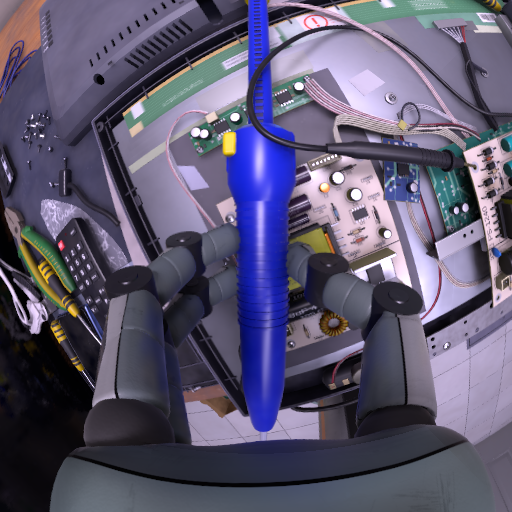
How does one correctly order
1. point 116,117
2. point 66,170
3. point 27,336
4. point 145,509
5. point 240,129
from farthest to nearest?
point 27,336 → point 66,170 → point 116,117 → point 240,129 → point 145,509

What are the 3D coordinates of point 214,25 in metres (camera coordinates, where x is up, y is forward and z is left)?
(0.177, 0.134, 0.032)

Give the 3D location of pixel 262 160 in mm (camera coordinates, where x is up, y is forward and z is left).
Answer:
(41, 104, -3)

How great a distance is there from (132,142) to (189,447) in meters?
0.191

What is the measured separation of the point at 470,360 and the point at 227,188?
62.99 inches

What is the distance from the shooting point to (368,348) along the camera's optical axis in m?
0.068

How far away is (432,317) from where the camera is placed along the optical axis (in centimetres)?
15.5

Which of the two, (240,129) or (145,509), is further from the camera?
(240,129)

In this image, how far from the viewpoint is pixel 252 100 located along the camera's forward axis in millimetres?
102

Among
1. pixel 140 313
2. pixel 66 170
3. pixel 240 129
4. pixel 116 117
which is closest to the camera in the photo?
pixel 140 313

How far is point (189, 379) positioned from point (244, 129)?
229mm

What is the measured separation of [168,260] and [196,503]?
79 millimetres

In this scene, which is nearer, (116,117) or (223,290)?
(223,290)

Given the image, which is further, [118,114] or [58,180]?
[58,180]

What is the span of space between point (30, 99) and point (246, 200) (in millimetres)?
343

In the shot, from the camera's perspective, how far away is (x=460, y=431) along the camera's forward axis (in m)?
1.088

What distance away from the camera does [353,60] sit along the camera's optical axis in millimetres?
124

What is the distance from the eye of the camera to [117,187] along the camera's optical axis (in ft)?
0.532

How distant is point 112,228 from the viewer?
0.200 m

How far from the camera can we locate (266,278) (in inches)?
4.46

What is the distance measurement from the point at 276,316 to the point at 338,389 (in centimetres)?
11.3

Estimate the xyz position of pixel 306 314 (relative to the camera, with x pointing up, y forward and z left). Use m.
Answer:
(-0.035, 0.147, -0.030)

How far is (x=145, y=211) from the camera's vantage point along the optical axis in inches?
6.73
